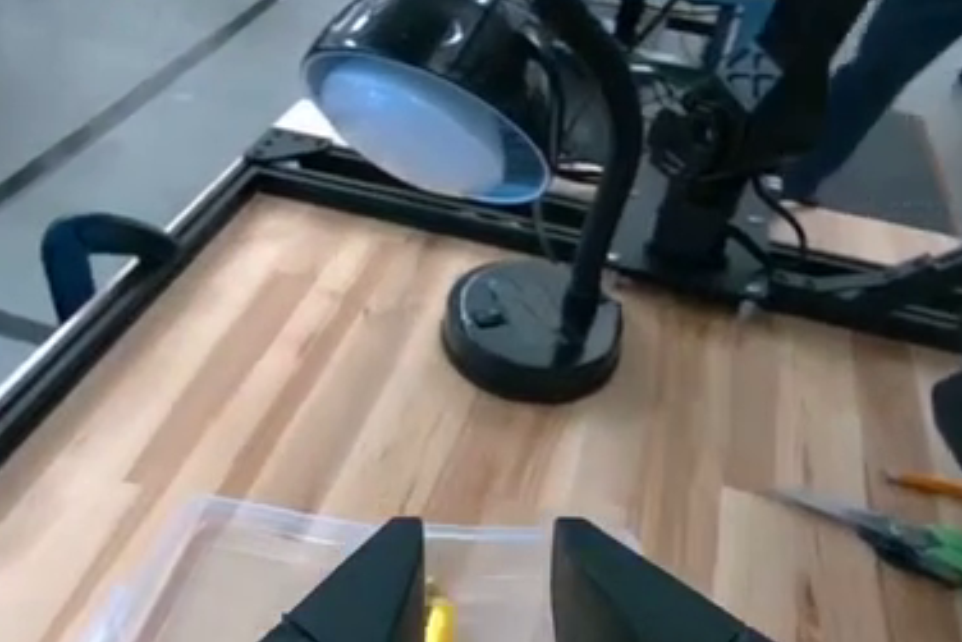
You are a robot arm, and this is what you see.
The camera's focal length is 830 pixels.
**Give the up/down error between the gripper's forward axis and the desk lamp, measured in the wrist camera view.**
up 3.1 inches

**remaining TCP advance to the desk lamp?**
10.9 inches

